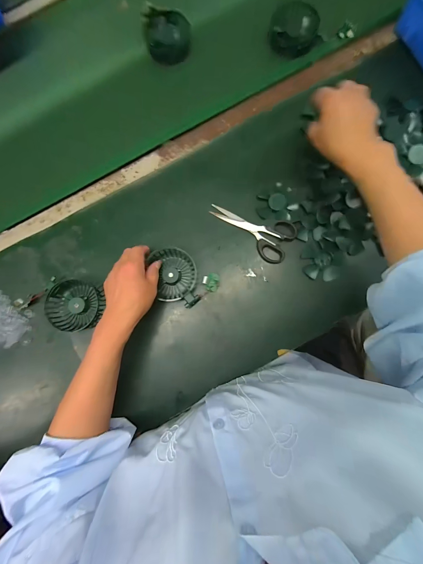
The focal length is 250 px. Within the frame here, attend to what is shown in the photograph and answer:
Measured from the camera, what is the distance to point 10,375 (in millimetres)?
437

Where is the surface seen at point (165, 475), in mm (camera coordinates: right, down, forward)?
(-48, 201, 257)

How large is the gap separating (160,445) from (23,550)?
150mm

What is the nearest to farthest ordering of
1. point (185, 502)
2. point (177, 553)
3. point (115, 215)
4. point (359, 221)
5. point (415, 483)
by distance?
1. point (415, 483)
2. point (177, 553)
3. point (185, 502)
4. point (359, 221)
5. point (115, 215)

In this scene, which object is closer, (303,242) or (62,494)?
(62,494)

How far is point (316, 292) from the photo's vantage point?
1.399 ft

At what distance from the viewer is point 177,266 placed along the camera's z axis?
0.43 m

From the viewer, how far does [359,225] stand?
16.22 inches

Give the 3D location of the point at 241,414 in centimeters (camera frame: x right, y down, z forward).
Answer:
(3.5, 15.2, 28.3)

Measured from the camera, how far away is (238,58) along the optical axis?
48.4 cm

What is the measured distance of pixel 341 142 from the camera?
31.5 centimetres

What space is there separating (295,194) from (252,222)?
90mm

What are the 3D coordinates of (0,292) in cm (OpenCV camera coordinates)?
(-38.4, 2.0, 44.9)

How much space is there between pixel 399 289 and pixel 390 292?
1.4cm

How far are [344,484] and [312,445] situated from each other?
35mm

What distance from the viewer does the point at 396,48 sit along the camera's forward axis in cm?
47.4

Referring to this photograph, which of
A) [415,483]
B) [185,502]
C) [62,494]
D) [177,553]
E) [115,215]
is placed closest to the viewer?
[415,483]

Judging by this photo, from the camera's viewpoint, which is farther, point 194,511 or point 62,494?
point 62,494

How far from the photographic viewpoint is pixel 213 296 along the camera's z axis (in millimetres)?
430

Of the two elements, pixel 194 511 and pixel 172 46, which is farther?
pixel 172 46

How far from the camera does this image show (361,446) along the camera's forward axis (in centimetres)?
20.4

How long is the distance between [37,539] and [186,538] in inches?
6.48

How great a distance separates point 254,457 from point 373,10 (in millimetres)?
884
